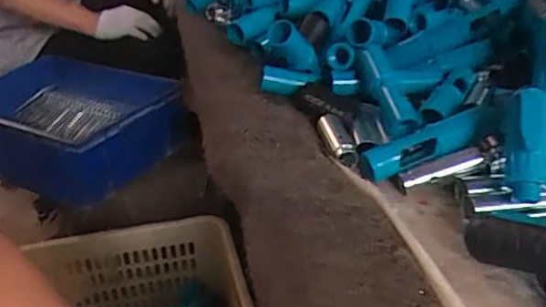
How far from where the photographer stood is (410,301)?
0.327 metres

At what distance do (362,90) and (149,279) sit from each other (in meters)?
0.587

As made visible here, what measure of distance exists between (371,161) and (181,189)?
111.2 cm

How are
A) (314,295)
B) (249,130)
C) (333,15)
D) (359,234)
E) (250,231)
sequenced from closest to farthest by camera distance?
(314,295) < (359,234) < (250,231) < (249,130) < (333,15)

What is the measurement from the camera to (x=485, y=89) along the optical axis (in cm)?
54.2

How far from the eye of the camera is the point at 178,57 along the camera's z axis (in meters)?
1.210

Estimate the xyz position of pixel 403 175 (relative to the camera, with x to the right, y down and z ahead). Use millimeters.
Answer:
(113, 19, 465)

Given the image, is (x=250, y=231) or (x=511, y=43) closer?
(x=250, y=231)

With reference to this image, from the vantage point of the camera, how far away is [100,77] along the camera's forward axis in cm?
113.4

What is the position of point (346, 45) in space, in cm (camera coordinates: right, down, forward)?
(8.0, -11.8, 57.7)

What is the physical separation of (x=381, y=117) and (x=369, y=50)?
0.259 feet

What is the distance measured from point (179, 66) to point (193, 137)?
281 mm

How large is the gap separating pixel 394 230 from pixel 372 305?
7.0 centimetres

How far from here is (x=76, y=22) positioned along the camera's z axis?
1.221 metres

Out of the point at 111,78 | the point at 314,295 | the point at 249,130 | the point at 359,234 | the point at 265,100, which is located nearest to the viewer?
the point at 314,295

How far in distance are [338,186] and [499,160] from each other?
141 millimetres

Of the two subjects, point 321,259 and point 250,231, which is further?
point 250,231

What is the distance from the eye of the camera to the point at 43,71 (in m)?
1.140

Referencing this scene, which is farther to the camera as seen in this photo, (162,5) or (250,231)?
(162,5)

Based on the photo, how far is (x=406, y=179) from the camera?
46.3 cm

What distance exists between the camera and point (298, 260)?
1.252 ft

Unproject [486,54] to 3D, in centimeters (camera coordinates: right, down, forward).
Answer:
(23.6, -11.0, 59.3)

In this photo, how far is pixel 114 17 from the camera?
4.136 feet
